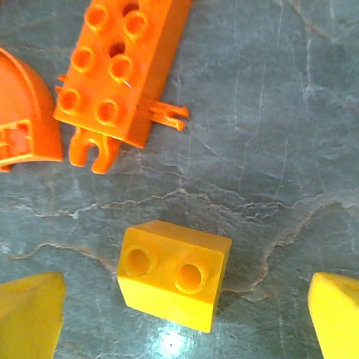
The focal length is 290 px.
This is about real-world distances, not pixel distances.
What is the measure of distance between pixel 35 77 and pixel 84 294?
0.10 metres

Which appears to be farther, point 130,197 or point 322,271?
point 130,197

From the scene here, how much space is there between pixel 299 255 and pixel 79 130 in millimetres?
95

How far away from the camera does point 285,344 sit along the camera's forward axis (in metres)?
0.10

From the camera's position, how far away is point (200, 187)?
0.12 m

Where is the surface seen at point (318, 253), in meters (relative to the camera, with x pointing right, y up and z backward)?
(0.050, -0.026, -0.103)

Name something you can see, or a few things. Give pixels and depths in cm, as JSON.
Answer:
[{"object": "table", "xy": [334, 112], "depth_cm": 10.4}]

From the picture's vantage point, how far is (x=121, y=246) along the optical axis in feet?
0.40

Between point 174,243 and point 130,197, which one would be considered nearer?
point 174,243

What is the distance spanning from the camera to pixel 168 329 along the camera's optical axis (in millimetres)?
115

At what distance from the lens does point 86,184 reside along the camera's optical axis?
0.13 m

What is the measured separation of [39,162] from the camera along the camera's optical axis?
135 millimetres

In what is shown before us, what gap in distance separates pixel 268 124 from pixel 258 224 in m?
0.04

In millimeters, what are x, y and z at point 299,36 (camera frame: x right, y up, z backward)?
(46, 55, -109)

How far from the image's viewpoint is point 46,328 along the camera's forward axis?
0.272ft

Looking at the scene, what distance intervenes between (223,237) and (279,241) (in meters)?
0.02

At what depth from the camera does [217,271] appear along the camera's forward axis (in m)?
0.08
